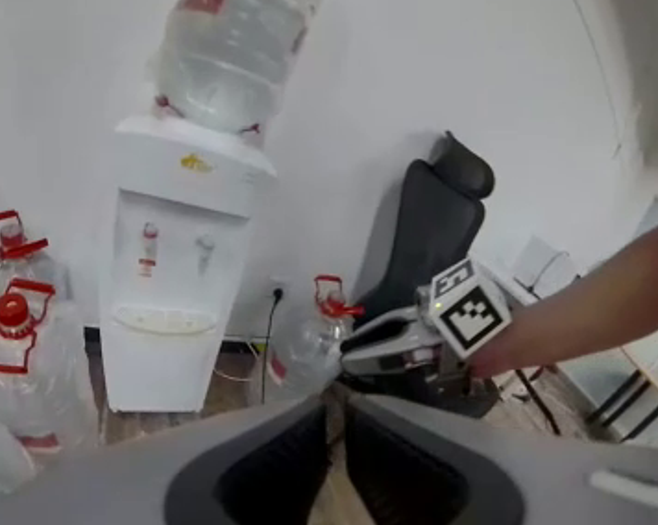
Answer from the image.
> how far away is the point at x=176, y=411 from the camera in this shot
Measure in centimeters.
79 cm
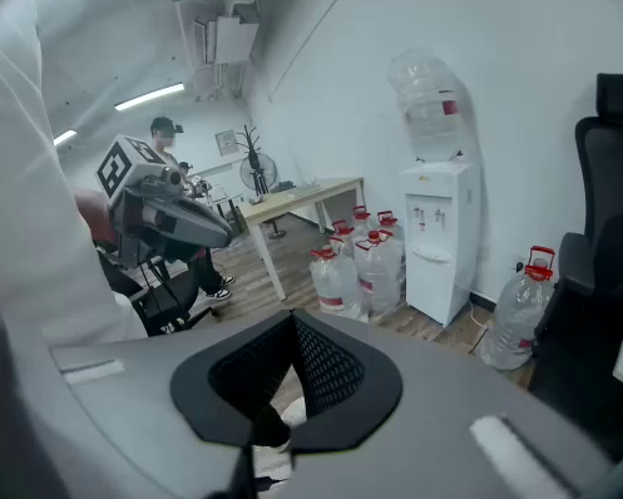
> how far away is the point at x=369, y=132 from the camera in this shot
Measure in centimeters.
118 cm
